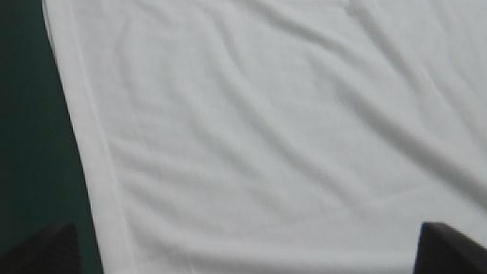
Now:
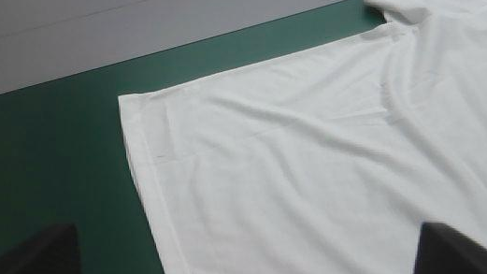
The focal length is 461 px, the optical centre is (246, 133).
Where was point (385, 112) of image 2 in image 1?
[346, 1]
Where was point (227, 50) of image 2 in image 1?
out of view
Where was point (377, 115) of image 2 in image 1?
[336, 3]
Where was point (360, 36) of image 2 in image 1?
out of view
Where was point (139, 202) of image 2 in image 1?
[51, 58]
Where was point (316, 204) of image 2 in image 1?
[259, 85]
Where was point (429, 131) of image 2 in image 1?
[389, 27]
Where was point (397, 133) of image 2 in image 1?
[356, 24]
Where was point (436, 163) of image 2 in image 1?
[391, 59]
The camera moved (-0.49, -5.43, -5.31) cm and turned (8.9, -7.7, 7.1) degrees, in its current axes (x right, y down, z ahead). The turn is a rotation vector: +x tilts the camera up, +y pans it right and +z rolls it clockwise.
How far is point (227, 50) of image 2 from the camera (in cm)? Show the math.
Match in image 1: out of view, so can't triangulate
Estimated depth ≈ 64.9 cm
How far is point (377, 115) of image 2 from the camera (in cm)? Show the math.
Match in image 1: (336, 3)
Lens distortion: small
With the camera's turn undone = (336, 3) rotated by (-8.9, 7.7, -7.1) degrees = (386, 61)
Shift in y = 61 - 115 = -54 px
Pixels from centre = 61 - 133 = -72 px
Depth = (focal length × move down - pixels from centre × move ahead) / shift = (461 × (-5.43) - (-72) × (-5.31)) / (-54) = (-2503.23 - 382.32) / (-54) = -2885.55 / (-54) = 53.4 cm
